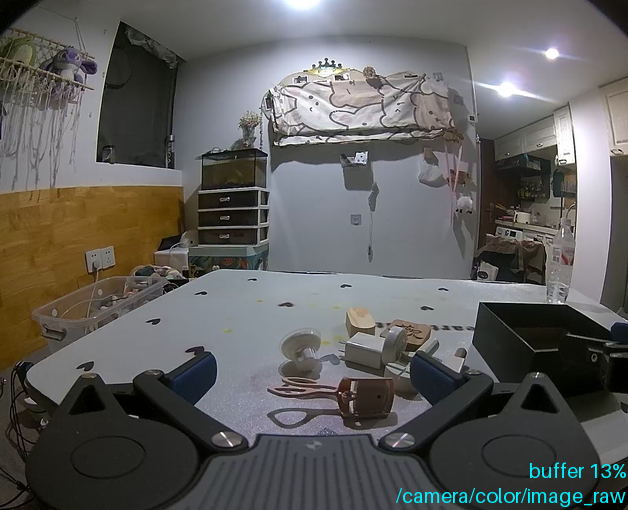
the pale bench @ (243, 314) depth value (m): 0.530
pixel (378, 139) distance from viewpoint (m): 1.287
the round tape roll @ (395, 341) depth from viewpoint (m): 0.332
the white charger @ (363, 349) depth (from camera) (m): 0.352
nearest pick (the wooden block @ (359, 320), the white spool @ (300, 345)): white spool
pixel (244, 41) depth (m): 1.215
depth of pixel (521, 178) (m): 2.760
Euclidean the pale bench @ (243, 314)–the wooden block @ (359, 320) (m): 0.216
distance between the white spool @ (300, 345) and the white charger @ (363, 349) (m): 0.077
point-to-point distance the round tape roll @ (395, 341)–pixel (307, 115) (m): 1.358
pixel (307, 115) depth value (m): 1.310
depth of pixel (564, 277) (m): 0.533
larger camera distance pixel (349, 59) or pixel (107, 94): pixel (349, 59)
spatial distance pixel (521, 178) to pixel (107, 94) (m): 3.998
